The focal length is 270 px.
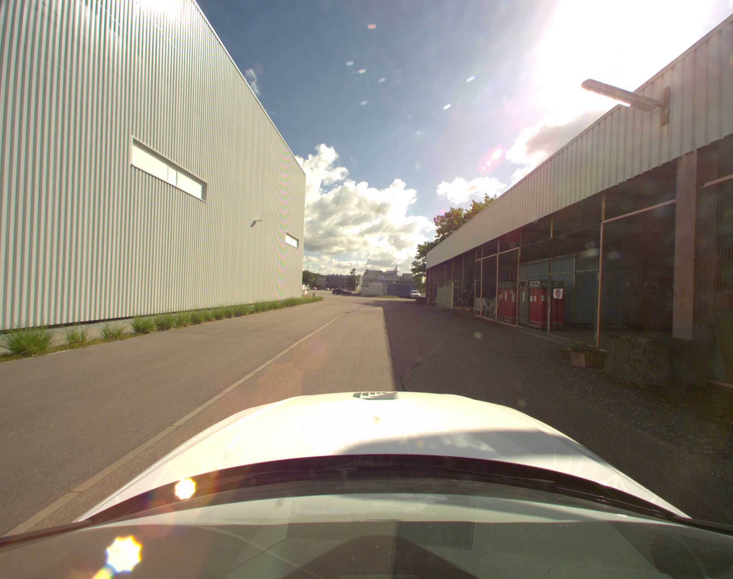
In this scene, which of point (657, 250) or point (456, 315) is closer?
point (456, 315)

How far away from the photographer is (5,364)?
4804 mm

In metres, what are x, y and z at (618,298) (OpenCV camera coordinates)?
(9.07, 0.40, 10.09)

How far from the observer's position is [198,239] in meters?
13.6

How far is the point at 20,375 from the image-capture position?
4.32 meters

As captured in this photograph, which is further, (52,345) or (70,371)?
(52,345)

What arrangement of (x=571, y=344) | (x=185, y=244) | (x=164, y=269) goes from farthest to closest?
1. (x=185, y=244)
2. (x=164, y=269)
3. (x=571, y=344)

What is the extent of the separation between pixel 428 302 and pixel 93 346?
27544 millimetres

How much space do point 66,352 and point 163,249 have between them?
22.5 ft

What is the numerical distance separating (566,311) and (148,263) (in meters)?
16.5

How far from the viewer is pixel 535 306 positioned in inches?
410

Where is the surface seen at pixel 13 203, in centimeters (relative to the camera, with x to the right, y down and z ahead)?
(-884, -205, 677)

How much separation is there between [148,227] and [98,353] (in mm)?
6714

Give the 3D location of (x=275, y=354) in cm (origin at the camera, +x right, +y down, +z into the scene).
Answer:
(-226, 155, 646)

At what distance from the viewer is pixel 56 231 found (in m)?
7.65

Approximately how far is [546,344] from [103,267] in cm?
1389

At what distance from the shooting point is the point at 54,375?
446cm

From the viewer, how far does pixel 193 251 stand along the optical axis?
13.3 meters

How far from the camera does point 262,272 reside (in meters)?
21.1

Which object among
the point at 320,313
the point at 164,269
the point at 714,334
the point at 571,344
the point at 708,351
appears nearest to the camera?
the point at 714,334

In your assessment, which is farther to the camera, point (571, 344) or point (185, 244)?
point (185, 244)

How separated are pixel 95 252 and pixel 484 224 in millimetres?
15545

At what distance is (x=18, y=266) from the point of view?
691 centimetres
